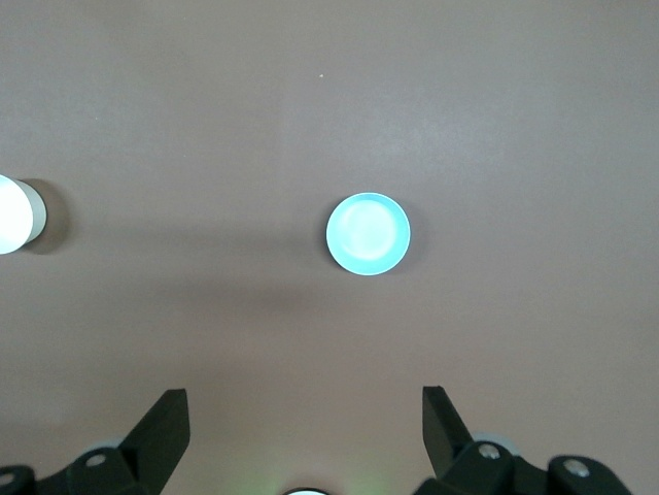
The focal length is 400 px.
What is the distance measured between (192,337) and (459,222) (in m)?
0.469

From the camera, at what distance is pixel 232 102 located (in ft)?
1.923

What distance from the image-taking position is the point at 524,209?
598 mm

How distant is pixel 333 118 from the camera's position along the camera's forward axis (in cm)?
58.5

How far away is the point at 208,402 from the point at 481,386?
459mm

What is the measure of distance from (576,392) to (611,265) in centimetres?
21.5

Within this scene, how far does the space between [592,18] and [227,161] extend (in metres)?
0.555

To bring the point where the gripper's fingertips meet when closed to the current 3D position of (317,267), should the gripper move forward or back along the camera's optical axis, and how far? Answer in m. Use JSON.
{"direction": "forward", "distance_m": 0.465}

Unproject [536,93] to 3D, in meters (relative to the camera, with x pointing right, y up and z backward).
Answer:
(0.294, 0.223, -0.566)

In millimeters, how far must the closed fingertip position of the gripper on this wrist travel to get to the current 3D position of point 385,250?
452

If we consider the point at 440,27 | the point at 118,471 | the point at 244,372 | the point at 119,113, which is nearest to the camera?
the point at 118,471

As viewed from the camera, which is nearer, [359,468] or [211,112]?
[211,112]

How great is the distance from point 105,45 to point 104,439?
652 millimetres

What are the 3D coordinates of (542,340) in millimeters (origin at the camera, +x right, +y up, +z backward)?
(336, -147, -634)

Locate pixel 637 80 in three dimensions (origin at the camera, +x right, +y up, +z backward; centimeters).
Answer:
(43.2, 23.7, -55.8)

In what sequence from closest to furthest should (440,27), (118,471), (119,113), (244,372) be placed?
(118,471) → (440,27) → (119,113) → (244,372)

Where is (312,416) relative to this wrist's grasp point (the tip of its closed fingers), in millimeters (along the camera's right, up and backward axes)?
(-23, -224, -512)

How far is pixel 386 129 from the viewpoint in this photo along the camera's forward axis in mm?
585

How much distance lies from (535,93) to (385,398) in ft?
1.717

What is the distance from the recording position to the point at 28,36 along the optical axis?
58.1cm

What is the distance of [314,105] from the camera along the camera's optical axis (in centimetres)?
58.3

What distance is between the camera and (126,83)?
0.587m

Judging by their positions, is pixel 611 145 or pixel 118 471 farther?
pixel 611 145

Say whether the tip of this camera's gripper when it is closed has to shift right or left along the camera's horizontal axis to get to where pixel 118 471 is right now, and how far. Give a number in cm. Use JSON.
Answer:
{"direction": "left", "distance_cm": 4.3}

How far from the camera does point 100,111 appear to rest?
596 mm

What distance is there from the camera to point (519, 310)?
2.055 feet
